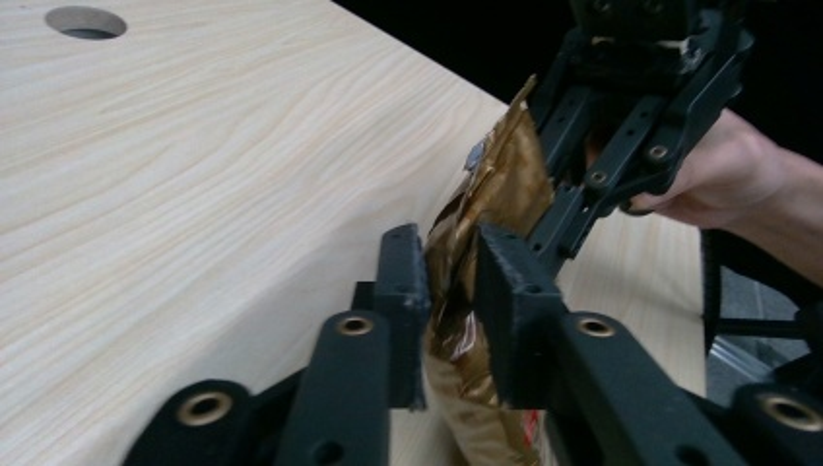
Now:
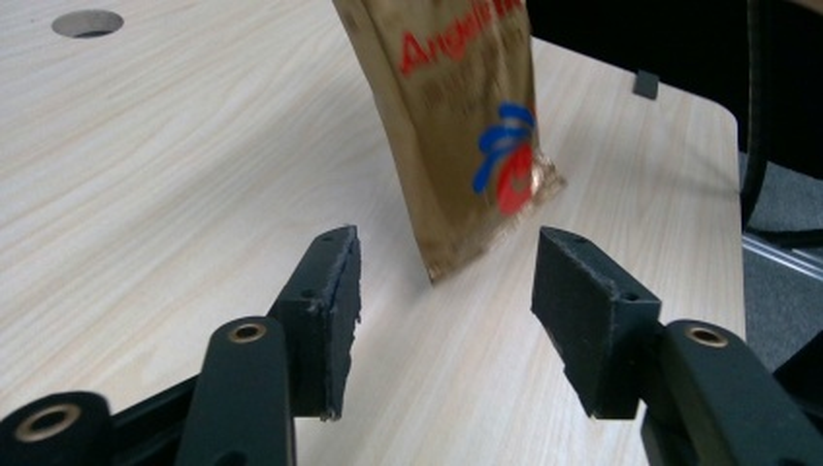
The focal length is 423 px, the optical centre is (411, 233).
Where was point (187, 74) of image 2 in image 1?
[191, 100]
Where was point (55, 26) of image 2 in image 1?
[48, 18]
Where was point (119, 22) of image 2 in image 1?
[121, 26]
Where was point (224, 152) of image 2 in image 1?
[224, 195]
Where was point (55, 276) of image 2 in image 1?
[15, 320]
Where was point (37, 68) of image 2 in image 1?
[23, 64]
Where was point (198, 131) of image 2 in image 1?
[199, 166]
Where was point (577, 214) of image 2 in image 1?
hidden
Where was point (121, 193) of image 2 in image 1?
[106, 226]
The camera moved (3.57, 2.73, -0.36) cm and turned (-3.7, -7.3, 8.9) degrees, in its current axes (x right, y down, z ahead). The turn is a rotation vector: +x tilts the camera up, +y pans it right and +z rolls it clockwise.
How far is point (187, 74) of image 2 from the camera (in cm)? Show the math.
Same point in image 1: (191, 100)
Lens distortion: small
With the camera's turn undone = (191, 100) rotated by (3.7, 7.3, -8.9) degrees = (233, 109)
Disparity in x = 233 − 187 = 46 px
Pixels from centre = 233 − 411 = -178 px
Depth = (focal length × move right − pixels from centre × move ahead) ÷ disparity = (423 × 3.57 − (-178) × (-0.36)) ÷ 46 = (1510.11 − 64.08) ÷ 46 = 1446.03 ÷ 46 = 31.4 cm
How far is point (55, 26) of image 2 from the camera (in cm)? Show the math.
Same point in image 1: (48, 18)
Lens distortion: small
With the camera's turn undone = (48, 18) rotated by (3.7, 7.3, -8.9) degrees = (96, 57)
Disparity in x = 96 − 55 = 41 px
Pixels from centre = 96 − 411 = -315 px
Depth = (focal length × move right − pixels from centre × move ahead) ÷ disparity = (423 × 3.57 − (-315) × (-0.36)) ÷ 41 = (1510.11 − 113.4) ÷ 41 = 1396.71 ÷ 41 = 34.1 cm
